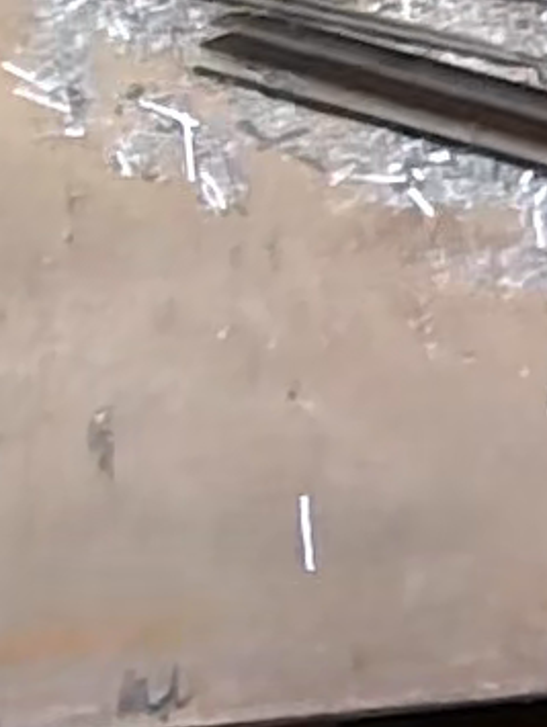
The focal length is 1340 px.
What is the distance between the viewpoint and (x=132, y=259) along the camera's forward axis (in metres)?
0.65

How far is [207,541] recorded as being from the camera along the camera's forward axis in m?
0.59

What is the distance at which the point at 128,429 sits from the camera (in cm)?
60.8

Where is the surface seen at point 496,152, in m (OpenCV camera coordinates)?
(0.116, -0.110, 0.691)

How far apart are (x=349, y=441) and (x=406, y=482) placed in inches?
1.23

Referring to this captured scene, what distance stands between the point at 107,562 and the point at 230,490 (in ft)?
0.20

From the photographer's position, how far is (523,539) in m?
0.60

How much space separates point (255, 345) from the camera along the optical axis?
2.069ft

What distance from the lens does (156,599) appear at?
578 millimetres

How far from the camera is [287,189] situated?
67.2 centimetres

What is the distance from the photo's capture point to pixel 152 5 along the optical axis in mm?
710

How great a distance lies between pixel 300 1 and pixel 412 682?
36.4 centimetres

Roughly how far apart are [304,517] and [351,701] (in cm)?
7.9

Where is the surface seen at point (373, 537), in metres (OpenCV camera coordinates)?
(0.043, 0.074, 0.596)

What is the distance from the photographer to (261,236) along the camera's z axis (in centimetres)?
66.0

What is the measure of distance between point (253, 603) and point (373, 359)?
0.13 meters

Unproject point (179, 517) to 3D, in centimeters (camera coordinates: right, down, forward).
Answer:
(-4.1, 6.6, 59.5)

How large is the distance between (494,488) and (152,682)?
0.17 metres
